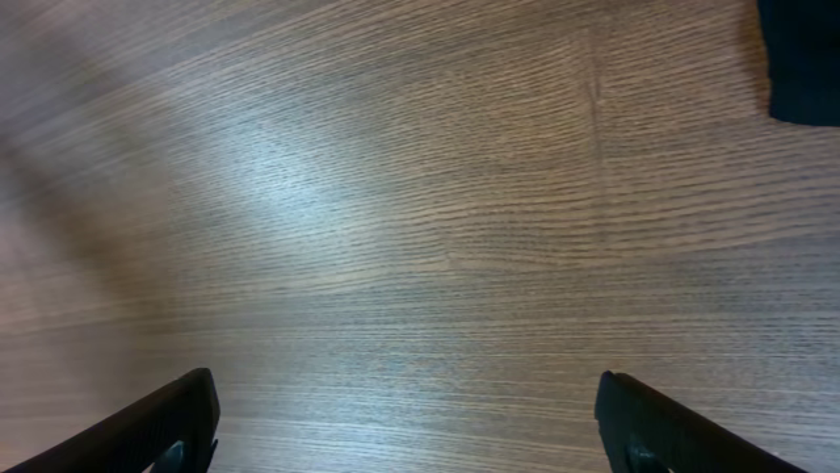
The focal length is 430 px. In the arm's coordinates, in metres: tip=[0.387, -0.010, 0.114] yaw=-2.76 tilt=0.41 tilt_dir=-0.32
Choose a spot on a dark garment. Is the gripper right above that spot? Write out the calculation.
Dark garment: at (801, 21)
Going straight down, the gripper lands at: (495, 265)
Gap right in the picture: about 0.107 m
Gap up in the picture: about 0.103 m
Picture right, in the arm's axes = (cos(yaw), sin(yaw)) = (cos(-2.76), sin(-2.76)) = (-0.928, -0.372)
Picture up, in the arm's axes = (-sin(yaw), cos(yaw)) = (0.372, -0.928)
Move = gap right * picture right + gap up * picture up = 0.107 * (-0.928, -0.372) + 0.103 * (0.372, -0.928) = (-0.061, -0.135) m
New position = tip + move = (0.387, -0.010) + (-0.061, -0.135) = (0.326, -0.145) m
Distance to move = sqrt((-0.061)^2 + (-0.135)^2) = 0.148 m
Lined up (within 0.02 m)? 0.148 >= 0.02, so no
